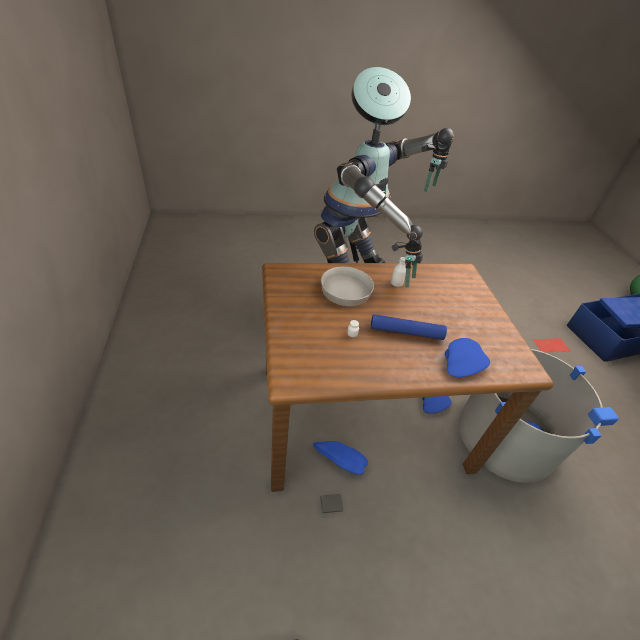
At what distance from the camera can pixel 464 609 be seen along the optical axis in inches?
64.53

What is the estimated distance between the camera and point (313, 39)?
2.886 metres

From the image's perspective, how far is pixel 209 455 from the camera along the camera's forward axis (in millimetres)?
2012

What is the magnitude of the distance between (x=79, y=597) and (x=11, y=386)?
0.853m

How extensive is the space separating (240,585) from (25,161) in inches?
76.18

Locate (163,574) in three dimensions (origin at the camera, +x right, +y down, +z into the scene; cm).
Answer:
(-63.5, 103.3, 162.7)

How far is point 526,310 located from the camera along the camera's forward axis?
122.55 inches

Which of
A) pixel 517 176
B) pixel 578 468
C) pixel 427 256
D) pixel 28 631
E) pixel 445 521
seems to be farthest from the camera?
pixel 517 176

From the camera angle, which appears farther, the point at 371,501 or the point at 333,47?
the point at 333,47

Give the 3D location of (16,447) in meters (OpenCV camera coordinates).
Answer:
(-1.161, 0.488, 1.534)

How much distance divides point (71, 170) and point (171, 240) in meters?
1.291

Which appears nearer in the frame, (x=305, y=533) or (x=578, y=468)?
(x=305, y=533)

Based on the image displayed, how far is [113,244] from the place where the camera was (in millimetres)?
2648

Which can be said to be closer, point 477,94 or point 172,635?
point 172,635

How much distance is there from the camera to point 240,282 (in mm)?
3027

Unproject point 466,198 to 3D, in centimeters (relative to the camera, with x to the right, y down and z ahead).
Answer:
(144.5, -119.8, 395.4)

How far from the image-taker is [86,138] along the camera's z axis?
225.0 cm

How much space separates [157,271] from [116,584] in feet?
6.762

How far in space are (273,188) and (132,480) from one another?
264.6 centimetres

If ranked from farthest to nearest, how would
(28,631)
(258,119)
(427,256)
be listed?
(427,256)
(258,119)
(28,631)

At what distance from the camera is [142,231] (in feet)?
10.991

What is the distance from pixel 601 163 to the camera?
388.2 cm

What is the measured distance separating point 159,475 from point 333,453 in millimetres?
848
